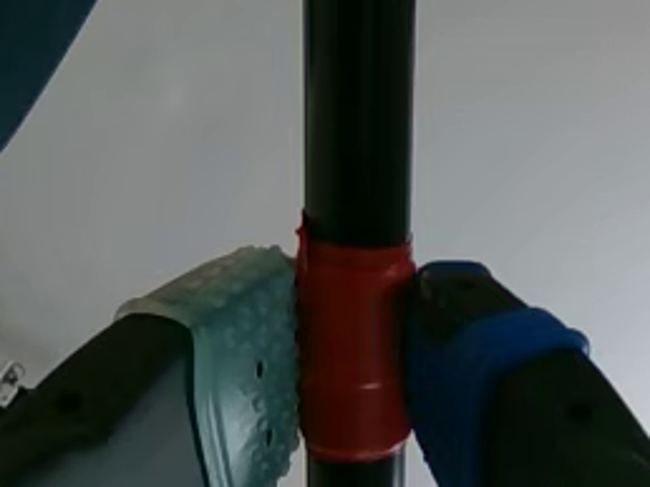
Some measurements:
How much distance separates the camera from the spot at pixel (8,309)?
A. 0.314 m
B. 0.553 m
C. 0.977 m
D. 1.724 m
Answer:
D
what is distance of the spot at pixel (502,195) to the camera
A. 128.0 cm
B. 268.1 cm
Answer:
A
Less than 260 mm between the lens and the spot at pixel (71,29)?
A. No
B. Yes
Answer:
A
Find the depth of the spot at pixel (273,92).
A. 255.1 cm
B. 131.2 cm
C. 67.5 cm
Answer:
B
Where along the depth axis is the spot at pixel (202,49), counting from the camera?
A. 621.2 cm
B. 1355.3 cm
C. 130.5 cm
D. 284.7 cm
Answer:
C
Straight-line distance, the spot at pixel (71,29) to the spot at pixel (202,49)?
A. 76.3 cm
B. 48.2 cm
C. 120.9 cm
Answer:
A
